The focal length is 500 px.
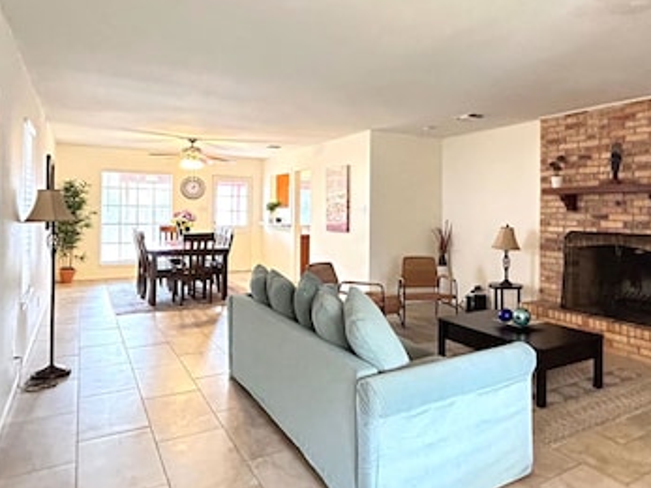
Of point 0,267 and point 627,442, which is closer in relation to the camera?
point 627,442

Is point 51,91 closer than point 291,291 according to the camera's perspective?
No

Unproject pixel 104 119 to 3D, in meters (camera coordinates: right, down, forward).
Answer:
(-2.54, -1.51, 6.47)

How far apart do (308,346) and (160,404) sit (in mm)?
1548

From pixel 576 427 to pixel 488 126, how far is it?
416cm

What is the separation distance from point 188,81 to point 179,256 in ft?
11.3

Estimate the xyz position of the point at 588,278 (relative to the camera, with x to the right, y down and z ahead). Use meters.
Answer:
(2.91, 0.39, 5.15)

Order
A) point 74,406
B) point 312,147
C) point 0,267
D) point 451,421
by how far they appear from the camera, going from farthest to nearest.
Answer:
point 312,147
point 74,406
point 0,267
point 451,421

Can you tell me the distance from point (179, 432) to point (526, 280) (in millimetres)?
4237

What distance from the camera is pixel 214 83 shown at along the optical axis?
4.47 meters

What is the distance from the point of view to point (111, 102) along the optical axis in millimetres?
5460

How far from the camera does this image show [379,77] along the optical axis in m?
4.00

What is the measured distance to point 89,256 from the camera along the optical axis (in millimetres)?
9870

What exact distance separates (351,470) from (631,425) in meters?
1.93

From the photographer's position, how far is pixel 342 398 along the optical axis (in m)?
2.28

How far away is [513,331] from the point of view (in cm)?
376

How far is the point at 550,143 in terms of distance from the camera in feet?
17.6

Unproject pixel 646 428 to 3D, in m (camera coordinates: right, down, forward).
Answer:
(1.98, 1.14, 2.86)

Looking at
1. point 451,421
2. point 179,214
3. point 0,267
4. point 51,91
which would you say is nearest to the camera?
point 451,421

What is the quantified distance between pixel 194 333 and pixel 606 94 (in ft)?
15.7

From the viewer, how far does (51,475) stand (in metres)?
2.86

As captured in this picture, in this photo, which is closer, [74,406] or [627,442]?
[627,442]

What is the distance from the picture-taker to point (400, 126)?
246 inches
